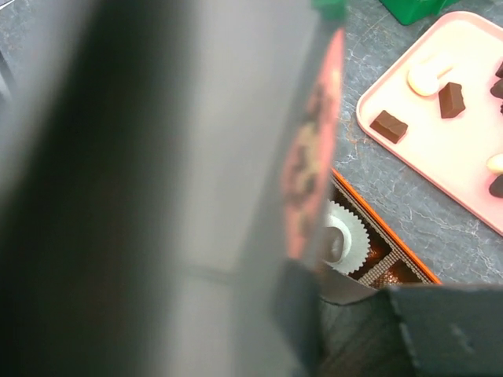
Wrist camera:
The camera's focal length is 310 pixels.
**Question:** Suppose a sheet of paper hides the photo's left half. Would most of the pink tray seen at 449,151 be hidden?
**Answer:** no

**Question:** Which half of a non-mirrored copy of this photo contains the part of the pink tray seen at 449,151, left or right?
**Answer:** right

